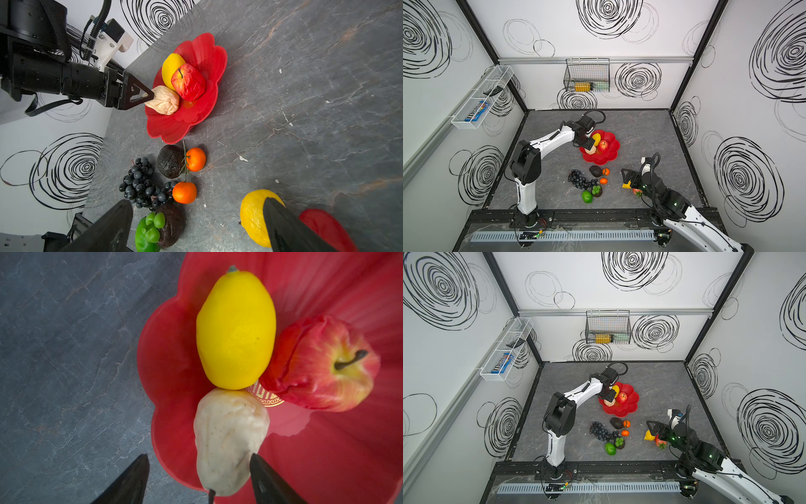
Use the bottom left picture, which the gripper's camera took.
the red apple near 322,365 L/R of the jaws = Right.
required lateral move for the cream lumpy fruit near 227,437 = Right.
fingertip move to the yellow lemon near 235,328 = 2.4 cm to the right; 7.5 cm up; 3.3 cm forward.
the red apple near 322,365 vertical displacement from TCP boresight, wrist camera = 5.6 cm up.
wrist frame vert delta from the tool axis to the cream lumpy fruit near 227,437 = 1.1 cm up.
